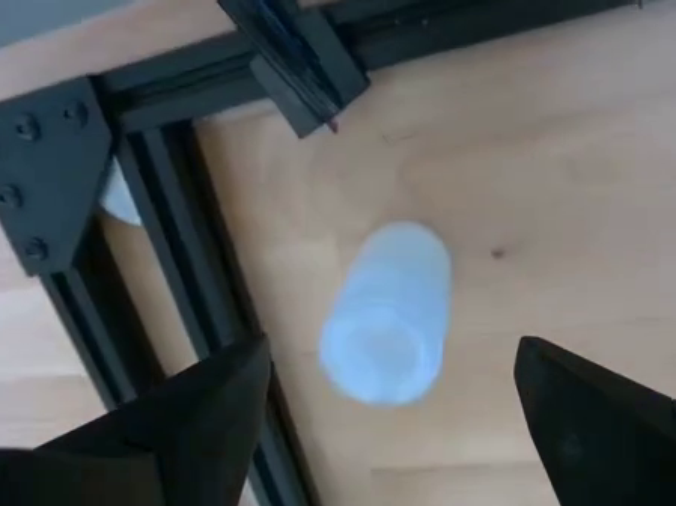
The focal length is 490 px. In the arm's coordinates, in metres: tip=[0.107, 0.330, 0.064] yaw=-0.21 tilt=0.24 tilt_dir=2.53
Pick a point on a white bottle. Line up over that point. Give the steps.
White bottle: at (386, 313)
Where the gripper would land: (401, 343)
Offset right in the image ≈ -0.004 m
Offset up in the image ≈ 0.007 m
Image right, in the arm's axes = (cos(yaw), sin(yaw)) = (cos(-0.21), sin(-0.21)) = (0.978, -0.208)
Image up, in the arm's axes = (-sin(yaw), cos(yaw)) = (0.208, 0.978)
Move = offset right × image right + offset up × image up = -0.004 × (0.978, -0.208) + 0.007 × (0.208, 0.978) = (-0.002, 0.008) m
New position = tip + move = (0.107, 0.330) + (-0.002, 0.008) = (0.105, 0.338) m
Distance to move = √((-0.002)² + 0.008²) = 0.008 m
Lined up before moving (within 0.02 m)? 0.008 < 0.02, so yes
